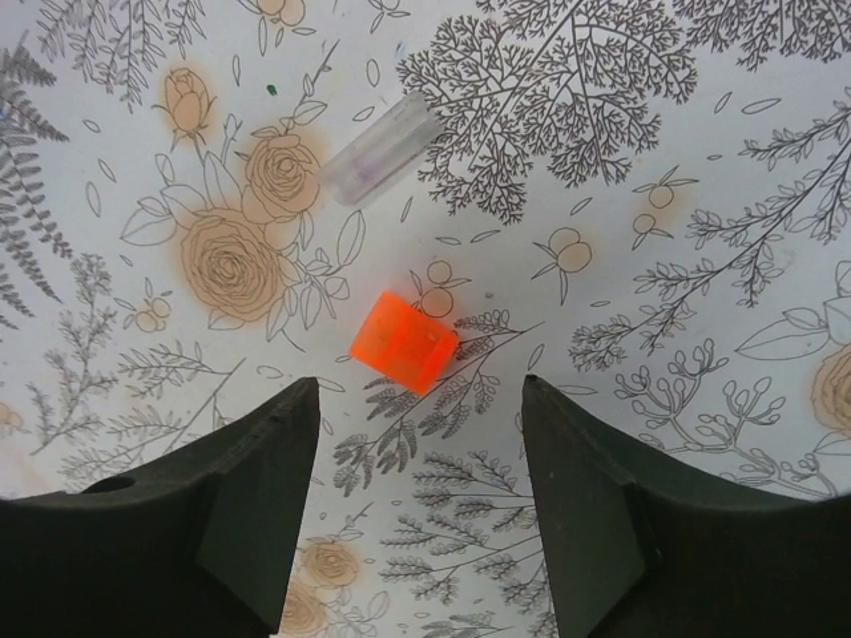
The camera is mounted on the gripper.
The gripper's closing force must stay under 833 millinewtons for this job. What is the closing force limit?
The closing force must stay under 833 millinewtons.
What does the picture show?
Two dark gripper fingers are above a floral-patterned surface with a small bright orange block-like object and a clear, elongated piece on it.
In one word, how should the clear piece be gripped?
Gently
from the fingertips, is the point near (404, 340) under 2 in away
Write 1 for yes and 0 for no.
1
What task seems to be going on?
Possibly picking up a small object
